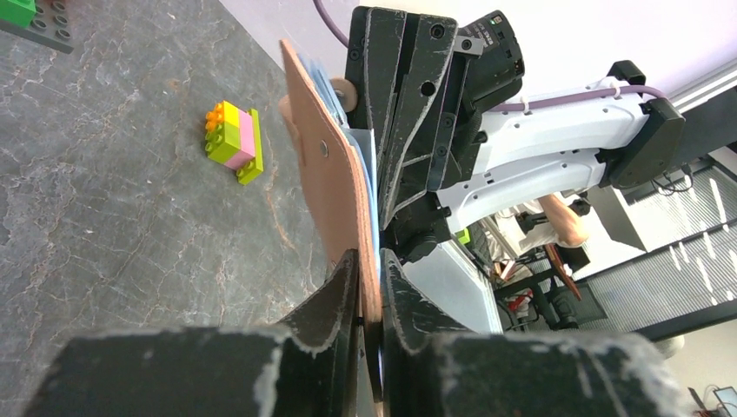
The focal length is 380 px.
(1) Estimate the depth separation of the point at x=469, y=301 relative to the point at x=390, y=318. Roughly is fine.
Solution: 77 cm
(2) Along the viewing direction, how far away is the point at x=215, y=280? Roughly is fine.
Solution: 33 cm
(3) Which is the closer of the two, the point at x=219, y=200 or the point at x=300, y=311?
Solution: The point at x=300, y=311
